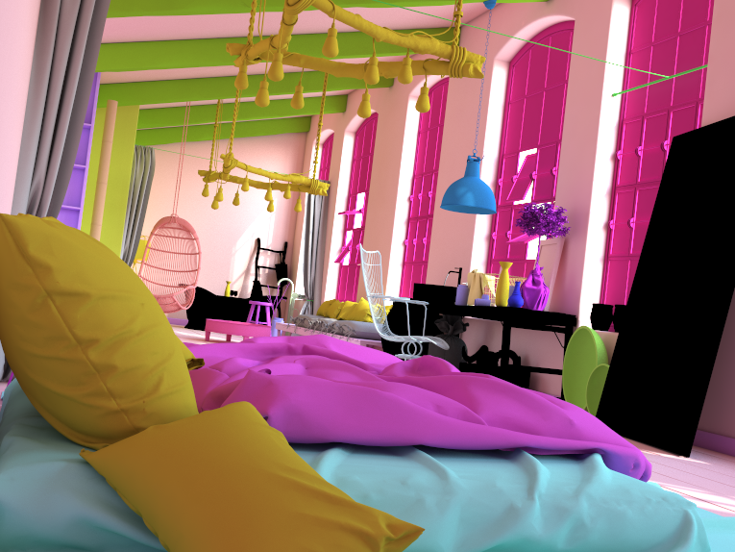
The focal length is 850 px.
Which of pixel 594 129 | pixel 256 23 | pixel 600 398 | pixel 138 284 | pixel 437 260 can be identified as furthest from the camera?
pixel 437 260

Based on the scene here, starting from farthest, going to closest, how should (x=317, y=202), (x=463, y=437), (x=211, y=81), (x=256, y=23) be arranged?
(x=317, y=202) > (x=211, y=81) > (x=256, y=23) > (x=463, y=437)

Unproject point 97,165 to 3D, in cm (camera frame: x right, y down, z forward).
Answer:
(-369, -150, 1154)

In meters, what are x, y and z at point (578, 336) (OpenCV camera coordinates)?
(1.69, 0.48, 6.88)

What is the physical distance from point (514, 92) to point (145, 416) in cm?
778

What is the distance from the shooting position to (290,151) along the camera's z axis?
625 inches

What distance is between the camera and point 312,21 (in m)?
8.99

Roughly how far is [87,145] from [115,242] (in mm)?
2260

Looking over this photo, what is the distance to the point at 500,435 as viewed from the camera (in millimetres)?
2653

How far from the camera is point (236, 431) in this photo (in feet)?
6.38

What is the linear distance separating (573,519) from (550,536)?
0.10 meters

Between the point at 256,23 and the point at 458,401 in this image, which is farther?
the point at 256,23

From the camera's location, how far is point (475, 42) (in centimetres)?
976

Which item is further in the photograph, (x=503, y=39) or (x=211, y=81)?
(x=211, y=81)

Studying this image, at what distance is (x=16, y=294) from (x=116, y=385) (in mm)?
318

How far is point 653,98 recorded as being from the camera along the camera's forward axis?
7.03 meters

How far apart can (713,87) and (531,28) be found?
3013 millimetres

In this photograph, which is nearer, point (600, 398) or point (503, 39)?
point (600, 398)

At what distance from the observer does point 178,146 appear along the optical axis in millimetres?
15142

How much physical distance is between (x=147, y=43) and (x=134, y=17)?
0.92m

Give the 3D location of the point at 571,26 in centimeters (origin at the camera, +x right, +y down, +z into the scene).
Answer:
(196, -241, 829)

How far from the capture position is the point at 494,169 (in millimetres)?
9290

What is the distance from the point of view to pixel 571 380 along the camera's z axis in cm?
694
